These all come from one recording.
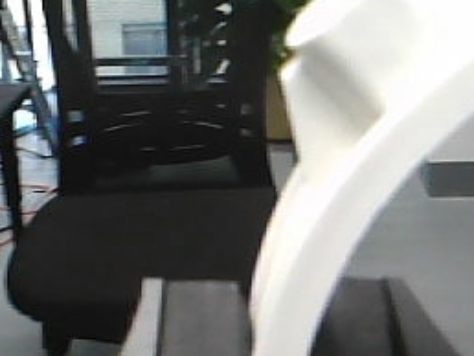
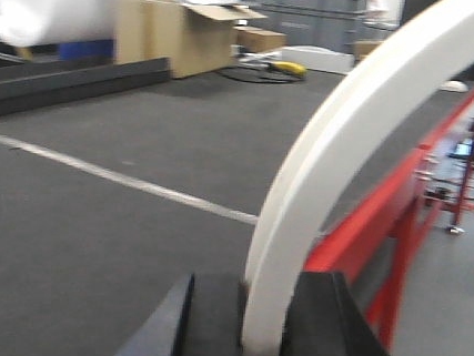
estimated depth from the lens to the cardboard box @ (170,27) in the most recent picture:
1.66 m
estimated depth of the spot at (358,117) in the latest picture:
0.09 m
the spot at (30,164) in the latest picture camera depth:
1.05 m
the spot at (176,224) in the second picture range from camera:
0.87 m
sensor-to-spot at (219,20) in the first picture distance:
1.80 m
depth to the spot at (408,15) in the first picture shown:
0.09 m
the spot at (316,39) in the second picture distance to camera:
2.39 m
